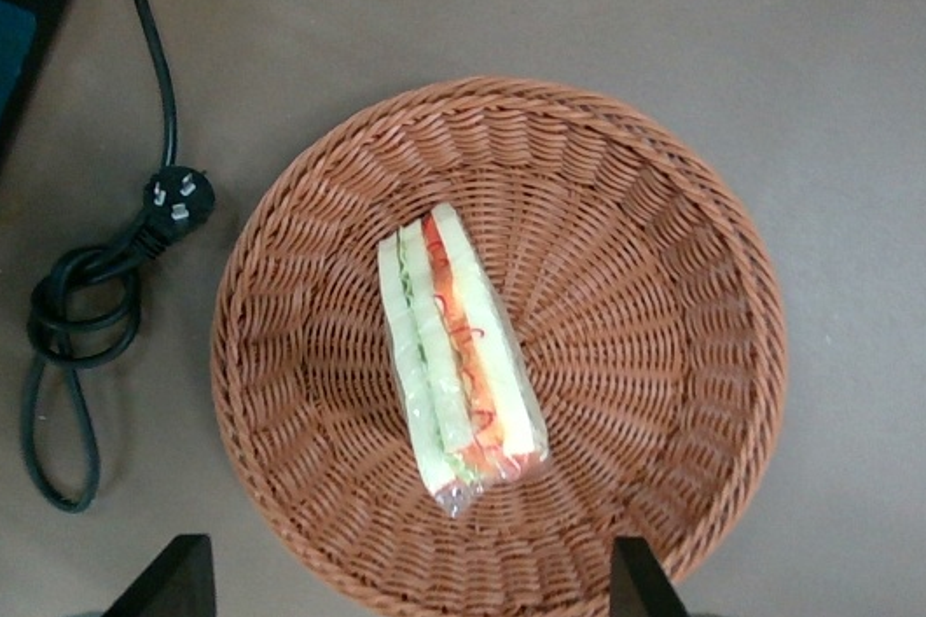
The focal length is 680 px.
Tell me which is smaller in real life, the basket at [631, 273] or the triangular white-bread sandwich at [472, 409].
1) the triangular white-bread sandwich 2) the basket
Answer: 1
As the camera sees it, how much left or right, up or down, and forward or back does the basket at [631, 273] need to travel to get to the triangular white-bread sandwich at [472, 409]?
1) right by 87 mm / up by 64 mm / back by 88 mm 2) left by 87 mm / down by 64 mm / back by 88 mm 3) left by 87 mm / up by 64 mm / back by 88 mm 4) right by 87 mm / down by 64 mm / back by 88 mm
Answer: 2
